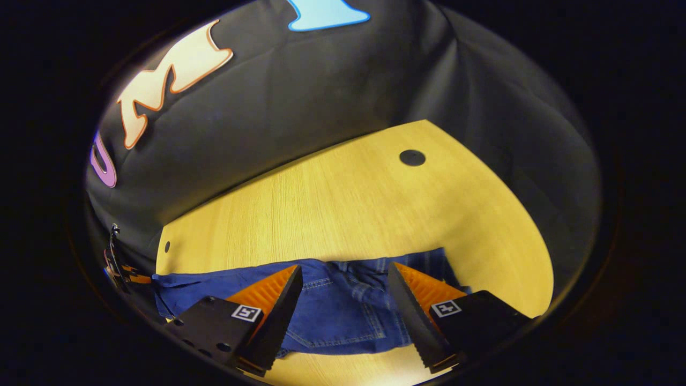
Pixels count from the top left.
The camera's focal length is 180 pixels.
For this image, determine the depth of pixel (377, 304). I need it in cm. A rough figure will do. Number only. 18
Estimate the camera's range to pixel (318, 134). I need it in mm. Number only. 428
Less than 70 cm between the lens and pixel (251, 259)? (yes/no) Yes.
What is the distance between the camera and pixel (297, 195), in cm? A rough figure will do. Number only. 37
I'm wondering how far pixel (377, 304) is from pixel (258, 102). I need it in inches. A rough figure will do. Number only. 20
